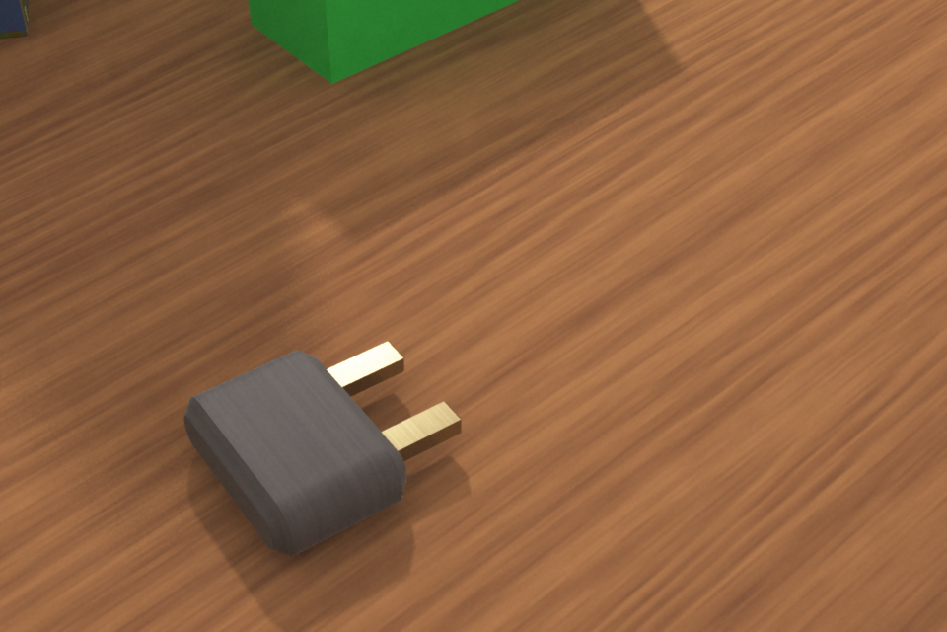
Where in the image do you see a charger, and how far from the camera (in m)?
(310, 444), 0.298 m

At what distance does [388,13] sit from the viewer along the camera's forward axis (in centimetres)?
41.7

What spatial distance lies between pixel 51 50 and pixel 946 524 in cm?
27.6

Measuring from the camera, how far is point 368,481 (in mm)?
294

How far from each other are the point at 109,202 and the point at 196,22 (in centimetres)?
8.5

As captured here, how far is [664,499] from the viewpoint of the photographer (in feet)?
1.00

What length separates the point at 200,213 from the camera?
14.77 inches

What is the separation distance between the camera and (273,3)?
1.388 feet

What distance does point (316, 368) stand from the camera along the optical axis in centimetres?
31.4

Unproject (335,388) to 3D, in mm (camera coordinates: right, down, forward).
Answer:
(-28, 15, 310)

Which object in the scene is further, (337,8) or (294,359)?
(337,8)

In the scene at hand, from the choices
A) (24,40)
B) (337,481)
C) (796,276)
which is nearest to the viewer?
(337,481)

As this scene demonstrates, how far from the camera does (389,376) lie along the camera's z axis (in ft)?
1.06

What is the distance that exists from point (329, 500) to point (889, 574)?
0.356 ft

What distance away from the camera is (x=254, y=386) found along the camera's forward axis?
0.31 meters

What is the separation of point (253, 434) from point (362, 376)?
0.03 meters

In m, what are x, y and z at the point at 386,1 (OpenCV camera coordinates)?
(-0.024, -0.086, 0.414)

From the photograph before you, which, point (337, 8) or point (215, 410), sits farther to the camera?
point (337, 8)
